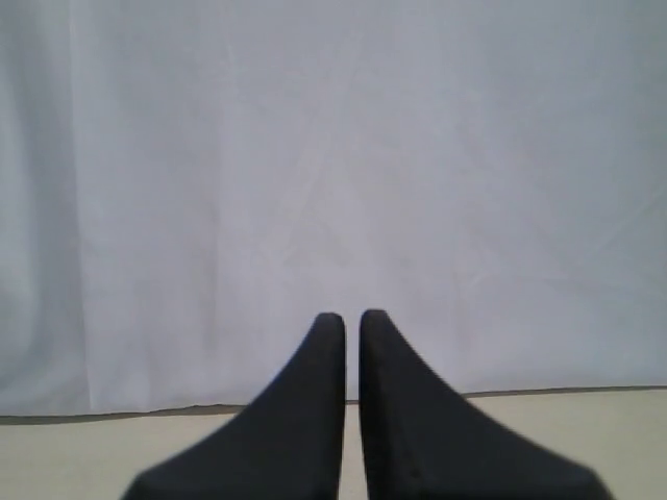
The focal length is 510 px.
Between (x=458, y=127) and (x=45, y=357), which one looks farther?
(x=45, y=357)

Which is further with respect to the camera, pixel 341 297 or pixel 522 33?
pixel 341 297

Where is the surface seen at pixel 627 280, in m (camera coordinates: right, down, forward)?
(0.387, 0.067, 0.679)

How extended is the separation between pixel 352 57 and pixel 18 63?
0.420 m

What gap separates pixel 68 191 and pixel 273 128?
11.21 inches

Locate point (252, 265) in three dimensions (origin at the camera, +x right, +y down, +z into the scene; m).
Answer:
(-0.108, 0.048, 0.693)

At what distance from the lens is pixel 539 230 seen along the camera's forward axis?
67.0cm

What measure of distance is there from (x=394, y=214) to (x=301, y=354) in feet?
1.926

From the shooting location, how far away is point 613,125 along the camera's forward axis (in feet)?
2.094

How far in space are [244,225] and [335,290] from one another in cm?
15.0

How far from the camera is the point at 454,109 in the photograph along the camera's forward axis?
642 millimetres

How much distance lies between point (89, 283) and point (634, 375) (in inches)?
29.57

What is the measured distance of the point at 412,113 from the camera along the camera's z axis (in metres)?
0.644

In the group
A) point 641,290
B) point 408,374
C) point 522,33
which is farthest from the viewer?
point 641,290

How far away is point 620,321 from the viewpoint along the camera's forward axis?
2.264 ft

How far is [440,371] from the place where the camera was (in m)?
0.715

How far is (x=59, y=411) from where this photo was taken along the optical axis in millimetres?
751

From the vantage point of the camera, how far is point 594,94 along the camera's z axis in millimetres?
631

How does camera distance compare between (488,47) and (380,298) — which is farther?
(380,298)

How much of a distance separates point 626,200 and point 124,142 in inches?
25.38

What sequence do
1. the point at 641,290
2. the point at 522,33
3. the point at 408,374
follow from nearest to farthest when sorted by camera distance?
1. the point at 408,374
2. the point at 522,33
3. the point at 641,290

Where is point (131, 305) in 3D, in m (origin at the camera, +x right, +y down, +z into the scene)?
(-0.276, 0.105, 0.711)

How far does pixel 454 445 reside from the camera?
0.063 m
